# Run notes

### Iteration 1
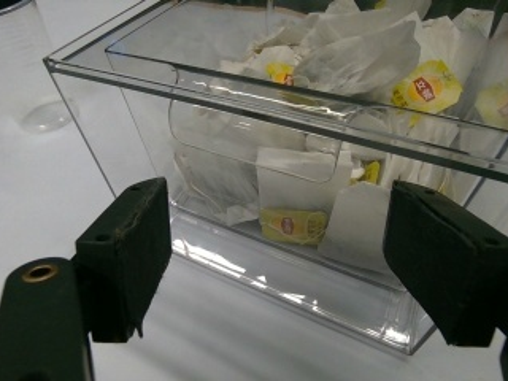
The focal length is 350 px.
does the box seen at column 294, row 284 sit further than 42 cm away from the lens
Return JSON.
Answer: {"value": false}
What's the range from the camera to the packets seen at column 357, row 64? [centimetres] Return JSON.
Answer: {"value_cm": 15.9}
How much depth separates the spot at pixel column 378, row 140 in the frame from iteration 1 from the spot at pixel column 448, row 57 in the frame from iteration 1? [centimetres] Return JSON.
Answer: {"value_cm": 9.7}

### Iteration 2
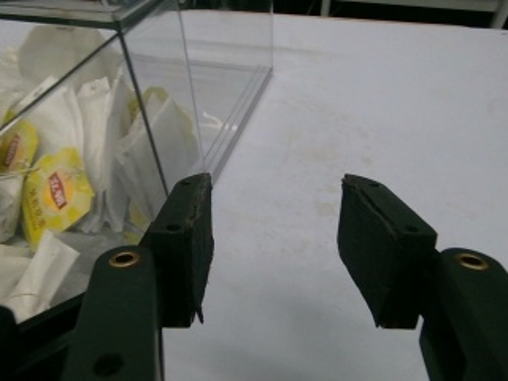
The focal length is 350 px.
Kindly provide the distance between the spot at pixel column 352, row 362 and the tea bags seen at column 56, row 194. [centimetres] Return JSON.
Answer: {"value_cm": 13.0}
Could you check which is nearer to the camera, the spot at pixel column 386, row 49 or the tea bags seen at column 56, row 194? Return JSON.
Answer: {"value": "tea bags seen at column 56, row 194"}

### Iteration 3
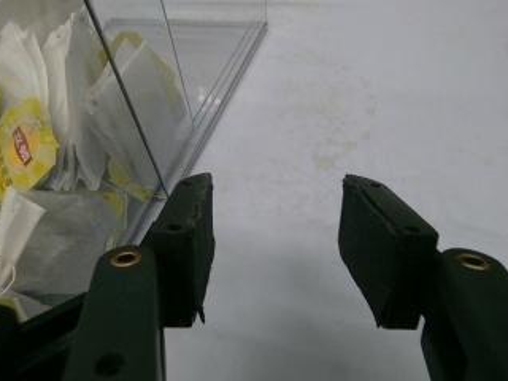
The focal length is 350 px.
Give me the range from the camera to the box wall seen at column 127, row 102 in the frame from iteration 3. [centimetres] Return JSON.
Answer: {"value_cm": 12.0}

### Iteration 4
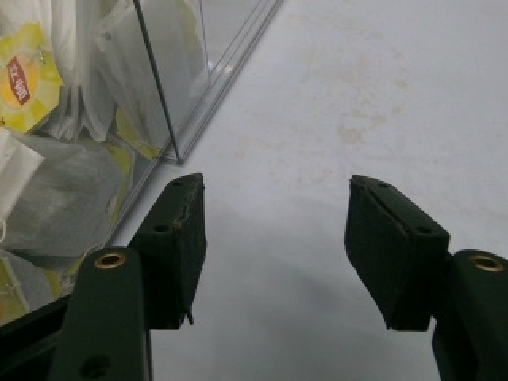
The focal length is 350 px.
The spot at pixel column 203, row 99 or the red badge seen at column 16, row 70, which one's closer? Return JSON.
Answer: {"value": "red badge seen at column 16, row 70"}
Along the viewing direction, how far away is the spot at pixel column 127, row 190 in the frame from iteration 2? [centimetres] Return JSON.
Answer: {"value_cm": 13.8}
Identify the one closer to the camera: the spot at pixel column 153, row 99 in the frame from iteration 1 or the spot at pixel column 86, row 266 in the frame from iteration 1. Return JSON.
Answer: {"value": "spot at pixel column 86, row 266 in the frame from iteration 1"}
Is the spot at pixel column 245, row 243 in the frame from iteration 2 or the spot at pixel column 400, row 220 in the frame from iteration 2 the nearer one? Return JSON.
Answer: {"value": "spot at pixel column 400, row 220 in the frame from iteration 2"}
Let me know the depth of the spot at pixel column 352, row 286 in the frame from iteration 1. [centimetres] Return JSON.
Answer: {"value_cm": 17.5}
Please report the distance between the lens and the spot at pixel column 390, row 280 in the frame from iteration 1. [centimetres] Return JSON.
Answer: {"value_cm": 16.5}
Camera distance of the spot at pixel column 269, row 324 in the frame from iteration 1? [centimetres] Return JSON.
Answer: {"value_cm": 16.6}
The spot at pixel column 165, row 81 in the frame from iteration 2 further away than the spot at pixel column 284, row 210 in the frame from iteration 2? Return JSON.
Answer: {"value": false}
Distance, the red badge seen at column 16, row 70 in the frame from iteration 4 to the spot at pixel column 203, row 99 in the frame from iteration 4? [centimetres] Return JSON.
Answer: {"value_cm": 9.2}
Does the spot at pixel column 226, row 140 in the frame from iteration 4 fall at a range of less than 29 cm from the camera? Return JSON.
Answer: {"value": true}
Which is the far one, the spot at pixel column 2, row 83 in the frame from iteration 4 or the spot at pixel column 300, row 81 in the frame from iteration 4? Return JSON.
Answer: {"value": "spot at pixel column 300, row 81 in the frame from iteration 4"}
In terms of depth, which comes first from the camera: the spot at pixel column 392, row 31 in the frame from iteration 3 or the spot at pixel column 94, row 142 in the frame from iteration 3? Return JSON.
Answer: {"value": "spot at pixel column 94, row 142 in the frame from iteration 3"}
